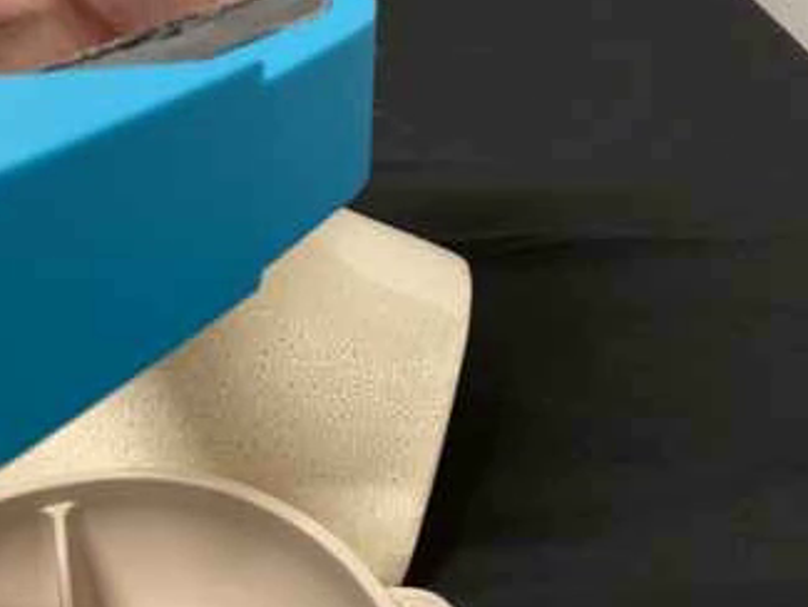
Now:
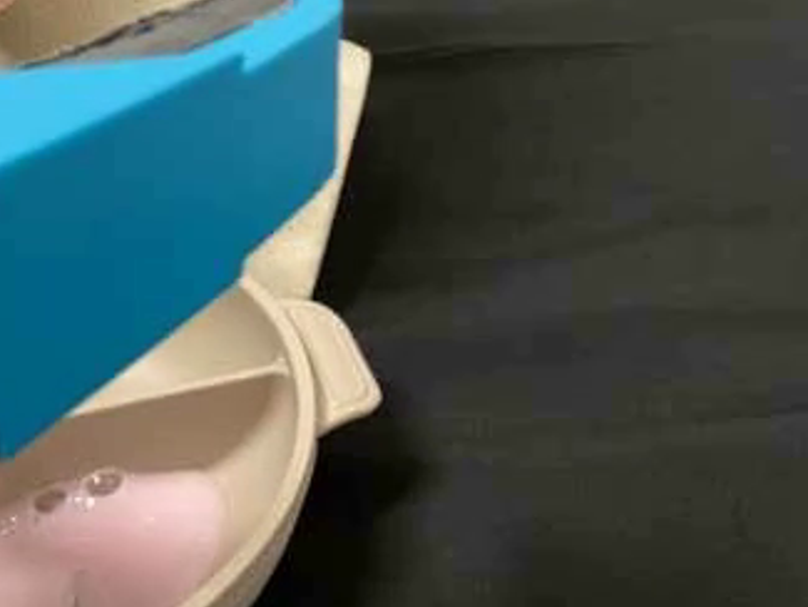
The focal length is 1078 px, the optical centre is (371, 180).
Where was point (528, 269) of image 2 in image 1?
[639, 521]
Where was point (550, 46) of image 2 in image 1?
[639, 236]
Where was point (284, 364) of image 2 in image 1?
out of view
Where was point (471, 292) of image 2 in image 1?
[578, 547]
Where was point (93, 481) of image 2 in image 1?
out of view
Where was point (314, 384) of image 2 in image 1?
out of view
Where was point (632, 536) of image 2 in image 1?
out of view
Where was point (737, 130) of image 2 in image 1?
out of view
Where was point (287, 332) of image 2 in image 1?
out of view
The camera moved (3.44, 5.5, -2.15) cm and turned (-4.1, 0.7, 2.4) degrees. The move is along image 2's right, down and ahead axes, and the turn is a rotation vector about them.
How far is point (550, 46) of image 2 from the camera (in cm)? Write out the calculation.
In image 1: (639, 236)
Lens distortion: small
Without the rotation = (639, 236) rotated by (4.1, -0.7, -2.4) degrees = (625, 148)
Parallax in y = 148 - 46 = 102 px
Pixels from centre = 148 - 180 = -32 px
Depth = (focal length × move down - pixels from centre × move ahead) / parallax = (1078 × 5.5 - (-32) × (-2.15)) / 102 = (5929 - 68.8) / 102 = 5860.2 / 102 = 57.5 cm
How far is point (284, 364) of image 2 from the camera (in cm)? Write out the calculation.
In image 1: out of view, so can't triangulate
Depth by eye ≈ 31.8 cm
